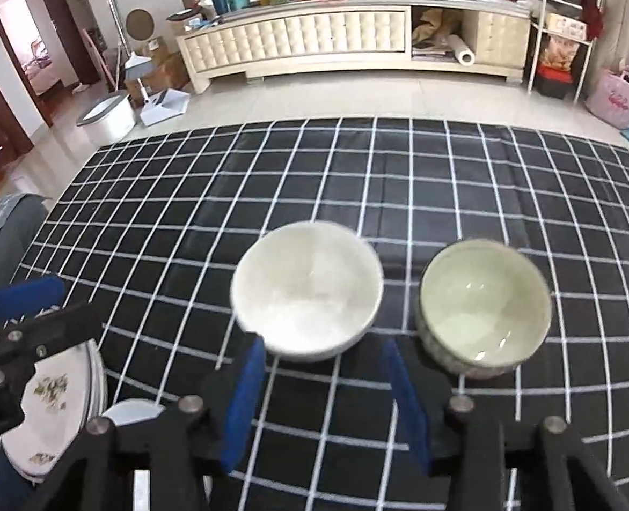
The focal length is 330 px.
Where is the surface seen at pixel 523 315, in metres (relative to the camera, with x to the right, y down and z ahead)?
(0.162, 0.046, 0.215)

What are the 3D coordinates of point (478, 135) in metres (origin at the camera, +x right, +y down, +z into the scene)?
(0.225, -0.167, 0.392)

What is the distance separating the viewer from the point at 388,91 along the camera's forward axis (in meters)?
1.30

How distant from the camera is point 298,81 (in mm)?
1463

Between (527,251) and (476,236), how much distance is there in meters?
0.06

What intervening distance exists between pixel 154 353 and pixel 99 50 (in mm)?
2152

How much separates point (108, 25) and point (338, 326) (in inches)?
94.42

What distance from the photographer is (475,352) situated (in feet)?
0.75

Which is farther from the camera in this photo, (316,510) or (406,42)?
(406,42)

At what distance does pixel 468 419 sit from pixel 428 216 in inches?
11.11

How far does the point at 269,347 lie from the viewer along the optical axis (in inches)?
8.47

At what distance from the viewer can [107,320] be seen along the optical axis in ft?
1.02

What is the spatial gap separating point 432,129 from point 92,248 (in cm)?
49.9

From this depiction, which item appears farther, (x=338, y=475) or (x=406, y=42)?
(x=406, y=42)

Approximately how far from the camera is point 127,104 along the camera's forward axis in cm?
140.2

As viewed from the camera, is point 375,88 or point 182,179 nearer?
point 182,179

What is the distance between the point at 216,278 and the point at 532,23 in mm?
1670

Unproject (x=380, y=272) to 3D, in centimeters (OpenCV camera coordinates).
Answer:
(4.6, 1.2, 22.8)

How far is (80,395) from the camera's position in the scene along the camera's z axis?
236 mm

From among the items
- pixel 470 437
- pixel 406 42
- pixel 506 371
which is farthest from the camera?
pixel 406 42

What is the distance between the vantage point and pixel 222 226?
361 mm

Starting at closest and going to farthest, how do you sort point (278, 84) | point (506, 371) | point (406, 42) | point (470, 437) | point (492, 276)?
point (470, 437)
point (506, 371)
point (492, 276)
point (406, 42)
point (278, 84)

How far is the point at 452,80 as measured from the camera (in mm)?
1313
